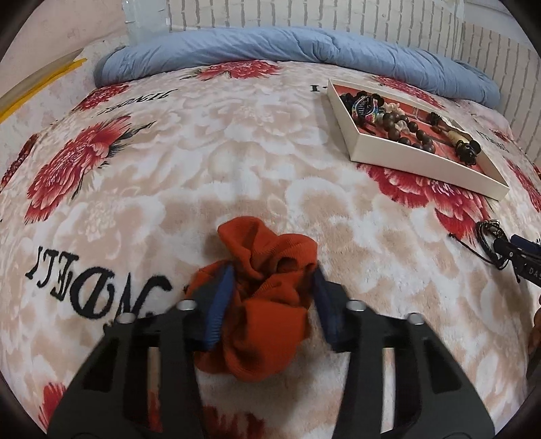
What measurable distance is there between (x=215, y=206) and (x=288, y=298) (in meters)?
0.101

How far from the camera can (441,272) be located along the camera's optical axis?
0.129 m

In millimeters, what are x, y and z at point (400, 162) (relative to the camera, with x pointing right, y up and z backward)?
(144, 58, -195)

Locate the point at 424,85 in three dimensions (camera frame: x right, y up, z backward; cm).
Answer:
(64.2, 54.2, -56.5)

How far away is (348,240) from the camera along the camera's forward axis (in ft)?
0.491

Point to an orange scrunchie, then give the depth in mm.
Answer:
(267,304), 77 mm

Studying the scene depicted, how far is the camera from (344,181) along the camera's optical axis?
0.625 feet

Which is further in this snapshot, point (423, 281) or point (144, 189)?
point (144, 189)

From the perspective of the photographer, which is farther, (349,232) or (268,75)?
(268,75)

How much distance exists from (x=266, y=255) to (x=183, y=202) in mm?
98

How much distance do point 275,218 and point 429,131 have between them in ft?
1.240

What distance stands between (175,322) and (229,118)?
0.270m

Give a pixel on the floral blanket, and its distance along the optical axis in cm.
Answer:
[203, 152], 21.3 cm

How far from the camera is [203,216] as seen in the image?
158mm

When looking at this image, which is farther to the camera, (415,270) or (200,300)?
(415,270)

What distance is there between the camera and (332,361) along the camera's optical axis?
0.313ft

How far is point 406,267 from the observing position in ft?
0.440

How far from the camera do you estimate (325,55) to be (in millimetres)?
567

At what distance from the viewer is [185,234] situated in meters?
0.147
